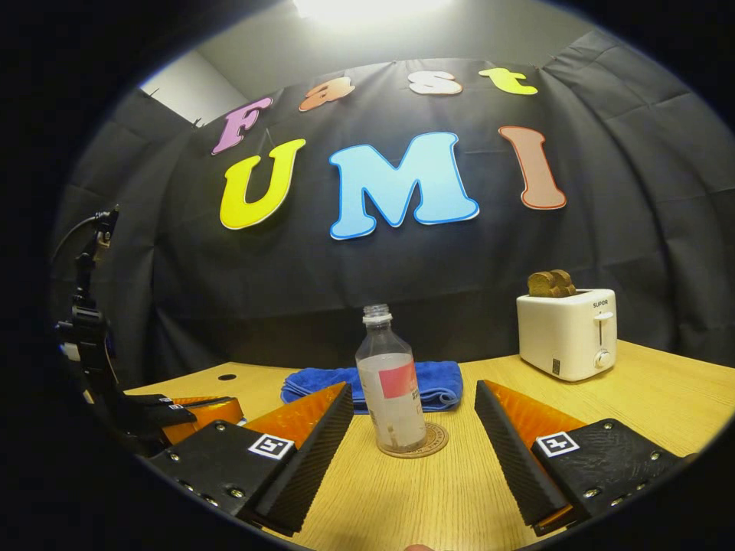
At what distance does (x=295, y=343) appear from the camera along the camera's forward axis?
60.5cm

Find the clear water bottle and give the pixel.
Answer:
[393,382]

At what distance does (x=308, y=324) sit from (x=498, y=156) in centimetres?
69.2

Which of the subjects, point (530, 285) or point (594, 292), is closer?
point (594, 292)

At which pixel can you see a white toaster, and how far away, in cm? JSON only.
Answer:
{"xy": [568, 334], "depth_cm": 26.1}

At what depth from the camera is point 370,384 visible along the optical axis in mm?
211

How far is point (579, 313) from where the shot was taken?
0.813ft

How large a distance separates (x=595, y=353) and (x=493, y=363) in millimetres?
241

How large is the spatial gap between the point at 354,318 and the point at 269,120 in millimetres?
886

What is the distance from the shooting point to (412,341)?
1.722ft

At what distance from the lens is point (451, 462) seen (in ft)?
0.56

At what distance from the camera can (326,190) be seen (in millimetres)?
602

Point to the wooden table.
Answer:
(649, 398)

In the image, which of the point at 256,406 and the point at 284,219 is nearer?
the point at 256,406

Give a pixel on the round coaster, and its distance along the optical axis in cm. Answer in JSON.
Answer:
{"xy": [431, 442], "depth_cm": 21.1}

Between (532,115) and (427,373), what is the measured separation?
87.6 cm

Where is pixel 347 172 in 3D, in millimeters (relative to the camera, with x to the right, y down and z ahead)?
(-61, -303, 591)

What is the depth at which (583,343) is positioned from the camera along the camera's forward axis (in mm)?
240

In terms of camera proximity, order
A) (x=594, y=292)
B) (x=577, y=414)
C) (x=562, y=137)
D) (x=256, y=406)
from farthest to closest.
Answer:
(x=562, y=137)
(x=256, y=406)
(x=594, y=292)
(x=577, y=414)

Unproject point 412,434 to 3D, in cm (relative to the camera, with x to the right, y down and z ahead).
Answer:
(3.8, 18.7, 20.2)

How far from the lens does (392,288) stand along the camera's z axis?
21.18 inches
